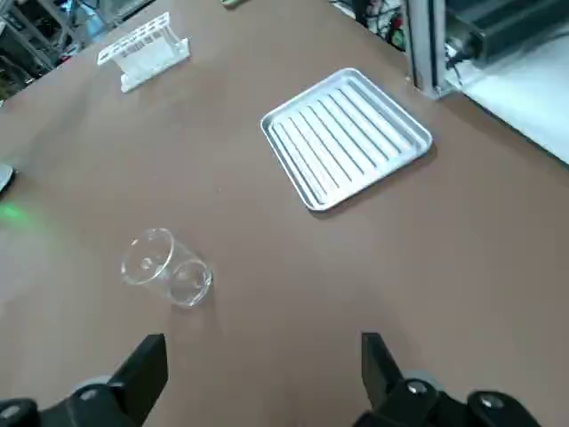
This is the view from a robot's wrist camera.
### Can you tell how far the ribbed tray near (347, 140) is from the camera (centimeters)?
The distance between the lens and the ribbed tray near (347, 140) is 54 cm.

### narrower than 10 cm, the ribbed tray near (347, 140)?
no

